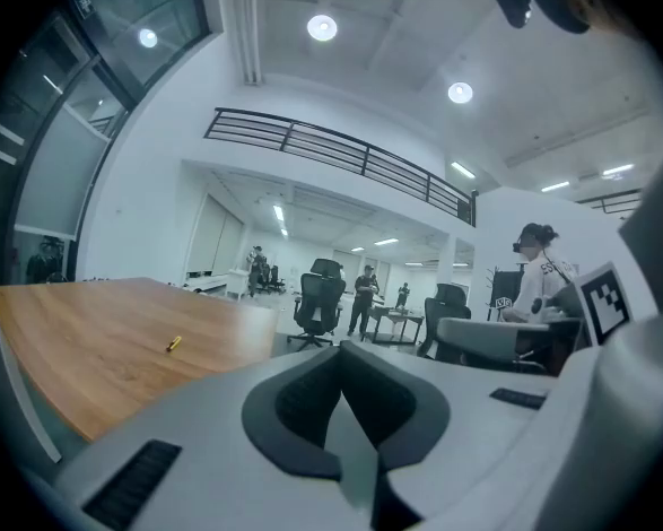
[request] Next: the surface at x=323, y=135 or the surface at x=184, y=312, which is closer to the camera?
[reply] The surface at x=184, y=312
[request] Next: the surface at x=313, y=331 or the surface at x=195, y=258, which is closer to the camera?
[reply] The surface at x=313, y=331
[request] Next: the surface at x=211, y=129 or the surface at x=473, y=146, which is closer to the camera?
[reply] The surface at x=211, y=129
[request] Would you say the surface at x=191, y=222 lies more than 4.6m from where the camera is? (Y/N)
[reply] N
[request] how far between the surface at x=184, y=312 and the surface at x=191, y=222
Answer in metres. A rough figure will do.
[reply] Approx. 3.2m
